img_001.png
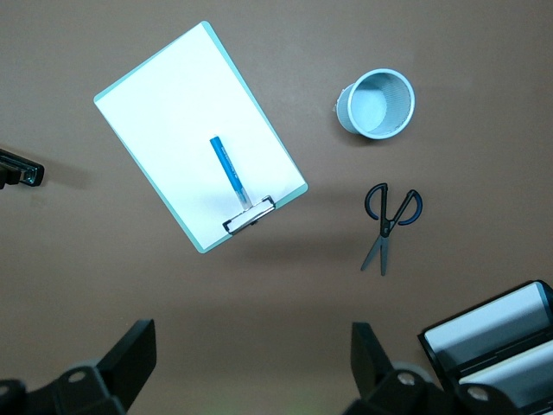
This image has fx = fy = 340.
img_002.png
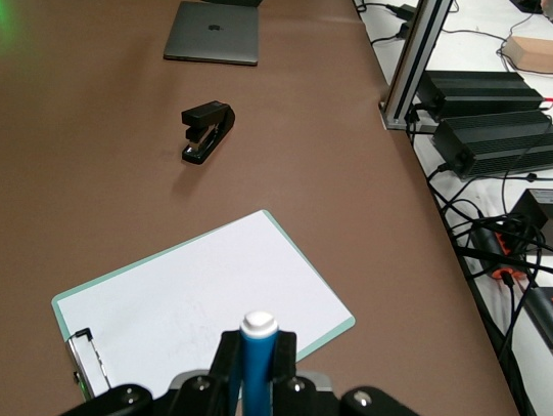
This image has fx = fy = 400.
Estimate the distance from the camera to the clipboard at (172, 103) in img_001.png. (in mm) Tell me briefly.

534 millimetres from the camera.

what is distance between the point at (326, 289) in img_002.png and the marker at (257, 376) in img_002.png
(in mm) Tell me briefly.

Estimated: 386 millimetres.

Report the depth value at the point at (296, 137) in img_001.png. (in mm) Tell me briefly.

Around 547 millimetres.

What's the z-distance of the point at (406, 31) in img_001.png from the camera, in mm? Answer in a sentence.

Its depth is about 512 millimetres.

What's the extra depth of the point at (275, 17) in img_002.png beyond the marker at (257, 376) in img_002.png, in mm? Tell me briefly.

Something like 959 millimetres.

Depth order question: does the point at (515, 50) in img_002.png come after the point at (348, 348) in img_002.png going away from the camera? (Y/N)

Y.

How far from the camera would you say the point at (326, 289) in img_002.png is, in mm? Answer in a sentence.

The camera is 527 millimetres from the point at (326, 289) in img_002.png.

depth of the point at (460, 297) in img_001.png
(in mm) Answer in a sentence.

It's 606 millimetres away.

